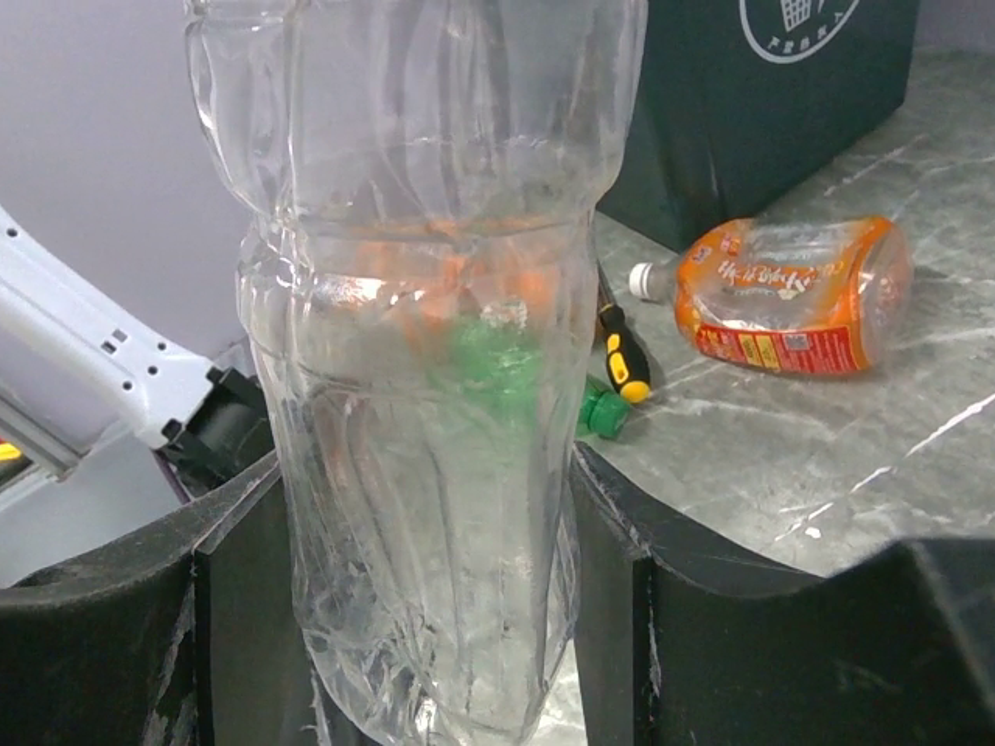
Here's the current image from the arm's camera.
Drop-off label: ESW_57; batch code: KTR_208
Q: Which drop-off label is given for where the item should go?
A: The drop-off label is ESW_57.
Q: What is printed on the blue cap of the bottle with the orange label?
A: The cap on that bottle is white, not blue, and no printing can be made out on it.
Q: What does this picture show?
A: A black gripper holds a clear, crumpled plastic bottle above a grey marbled surface, with an orange-labelled bottle, a black and yellow tool handle and a dark green bin or box behind it.
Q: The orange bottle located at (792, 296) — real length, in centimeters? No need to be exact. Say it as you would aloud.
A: nineteen centimetres
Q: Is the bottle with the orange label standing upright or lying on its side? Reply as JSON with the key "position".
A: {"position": "lying on its side"}
